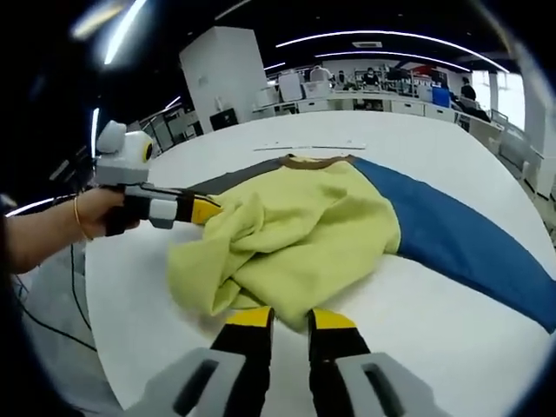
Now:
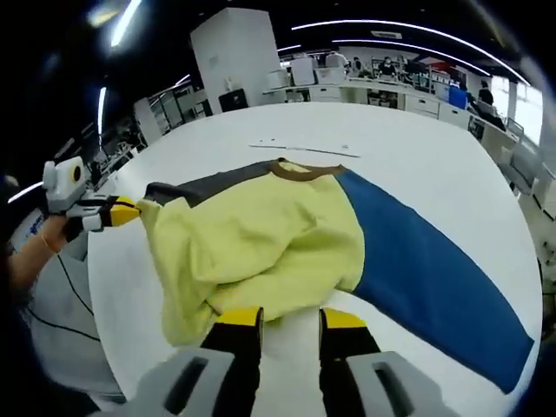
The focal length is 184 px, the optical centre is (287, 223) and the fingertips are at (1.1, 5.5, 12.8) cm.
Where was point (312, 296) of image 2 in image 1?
[359, 261]
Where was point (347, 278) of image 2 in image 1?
[389, 242]
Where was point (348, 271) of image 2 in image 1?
[388, 235]
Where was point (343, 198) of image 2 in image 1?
[361, 177]
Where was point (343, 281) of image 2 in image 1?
[387, 244]
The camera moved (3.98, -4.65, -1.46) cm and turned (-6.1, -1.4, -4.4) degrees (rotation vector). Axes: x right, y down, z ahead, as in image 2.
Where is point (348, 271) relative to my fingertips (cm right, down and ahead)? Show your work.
Match in image 1: (388, 235)
Lens distortion: significant, but it mostly cancels in the depth
Without the rotation = (388, 235) rotated by (6.1, 1.4, 4.4) degrees = (393, 223)
Disparity in y = 223 − 271 = -48 px
Pixels from centre = 223 − 223 = 0 px
Depth = (focal length × move down − pixels from centre × move ahead) / disparity = (184 × (-4.65) − 0 × (-1.46)) / (-48) = (-855.6 − 0) / (-48) = -855.6 / (-48) = 17.8 cm
Right of the camera ≈ 6.4 cm
Down from the camera ≈ 4.9 cm
From the fingertips = (right, down, depth) − fingertips = (6.4, 4.9, 17.8) − (1.1, 5.5, 12.8) = (5.3, -0.6, 5.0) cm
Is that point where the fingertips would close? no
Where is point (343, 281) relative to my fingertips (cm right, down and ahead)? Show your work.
Match in image 1: (387, 244)
Lens distortion: significant, but it mostly cancels in the depth
Without the rotation = (387, 244) rotated by (6.1, 1.4, 4.4) degrees = (391, 232)
Disparity in y = 232 − 281 = -49 px
Pixels from centre = 232 − 223 = 9 px
Depth = (focal length × move down − pixels from centre × move ahead) / disparity = (184 × (-4.65) − 9 × (-1.46)) / (-49) = (-855.6 − (-13.14)) / (-49) = -842.46 / (-49) = 17.2 cm
Right of the camera ≈ 5.7 cm
Down from the camera ≈ 5.7 cm
From the fingertips = (right, down, depth) − fingertips = (5.7, 5.7, 17.2) − (1.1, 5.5, 12.8) = (4.6, 0.2, 4.4) cm
Is that point where the fingertips would close? no
